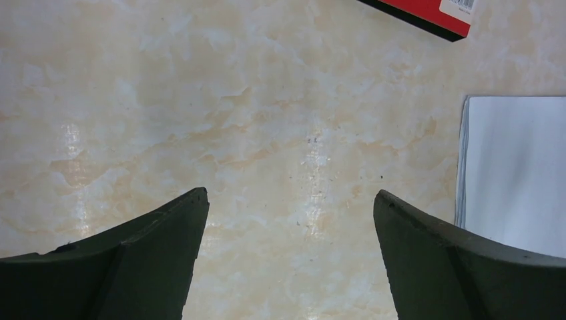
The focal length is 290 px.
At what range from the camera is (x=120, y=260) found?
0.248 feet

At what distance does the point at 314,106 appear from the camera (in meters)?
0.285

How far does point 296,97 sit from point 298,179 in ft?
0.265

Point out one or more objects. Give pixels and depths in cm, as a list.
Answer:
- paper [514, 173]: 36.0 cm

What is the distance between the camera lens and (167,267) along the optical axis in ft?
0.341

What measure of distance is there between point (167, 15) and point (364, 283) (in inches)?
13.35

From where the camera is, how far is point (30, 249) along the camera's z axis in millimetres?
242

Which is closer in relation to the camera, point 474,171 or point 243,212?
point 243,212

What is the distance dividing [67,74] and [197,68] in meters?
0.101

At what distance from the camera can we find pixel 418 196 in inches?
13.17

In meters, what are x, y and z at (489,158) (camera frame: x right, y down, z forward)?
(0.244, -0.002, 0.346)

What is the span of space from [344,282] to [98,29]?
1.120 ft

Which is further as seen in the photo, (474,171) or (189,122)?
(474,171)

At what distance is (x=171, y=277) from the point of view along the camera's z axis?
0.107 m

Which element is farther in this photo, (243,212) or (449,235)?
(243,212)

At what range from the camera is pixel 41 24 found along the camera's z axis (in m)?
0.219

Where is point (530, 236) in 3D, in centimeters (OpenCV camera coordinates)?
(33.0, 10.4, 38.7)

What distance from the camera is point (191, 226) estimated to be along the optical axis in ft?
0.418
